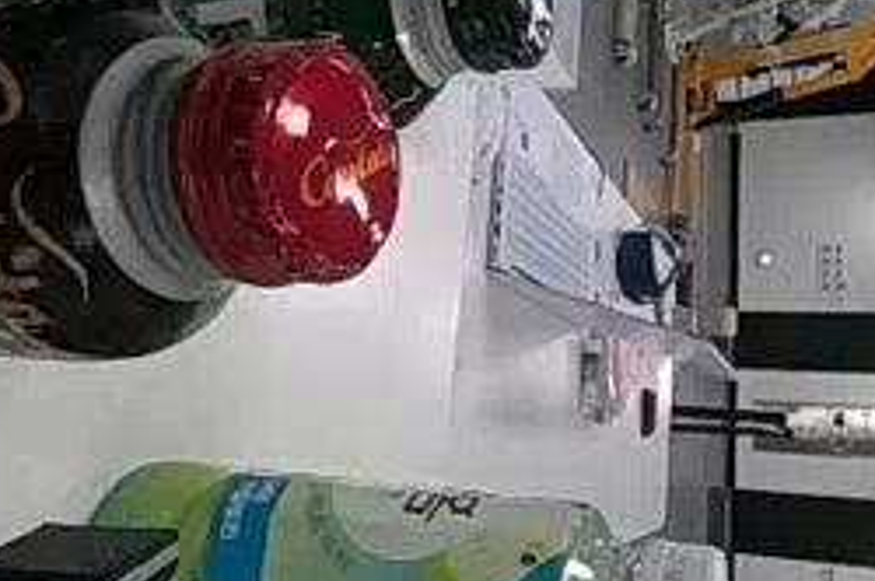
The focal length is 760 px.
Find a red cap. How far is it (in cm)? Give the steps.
Position in the image: (285, 134)
Opposite edges: (287, 47), (287, 281)
Size in pixels = 281 - 47 = 234 px
True size ≈ 3.6 cm
Depth = focal length × true size / size in pixels = 760 × 3.6 / 234 = 11.7 cm
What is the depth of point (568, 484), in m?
1.030
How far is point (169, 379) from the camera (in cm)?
25.2
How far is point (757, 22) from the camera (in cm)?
446.4
